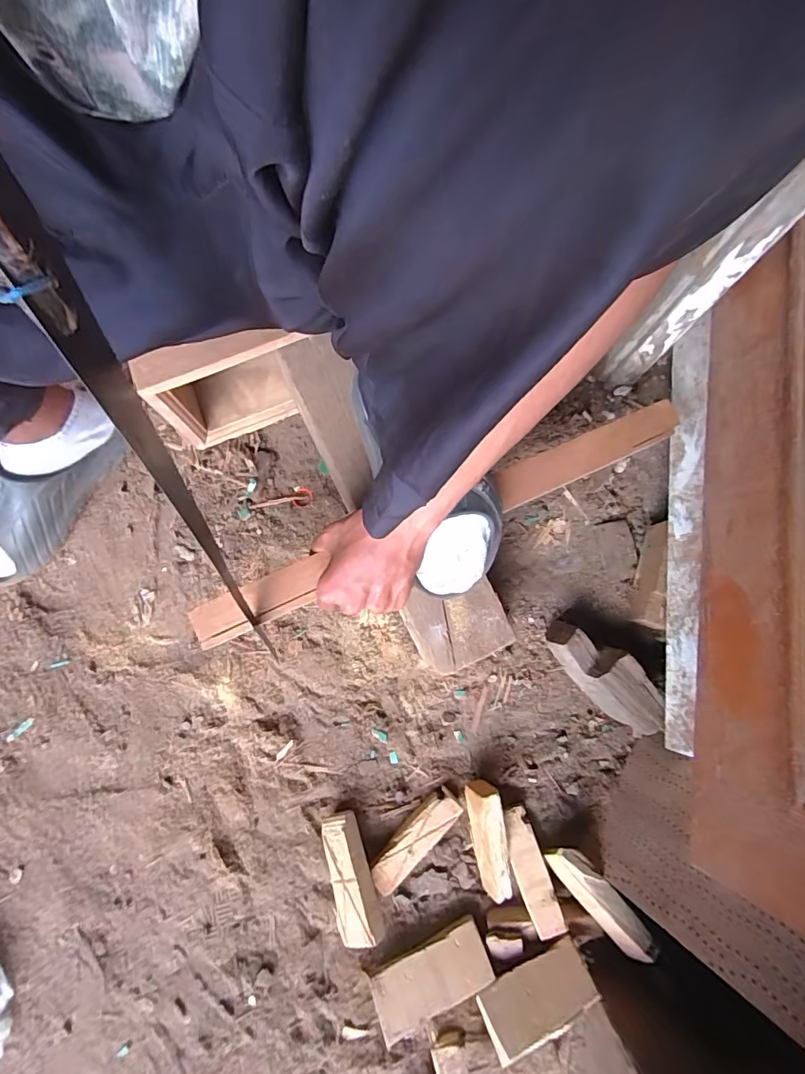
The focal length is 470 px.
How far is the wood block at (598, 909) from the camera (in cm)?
50.9
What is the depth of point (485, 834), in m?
0.53
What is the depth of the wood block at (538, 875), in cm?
53.1
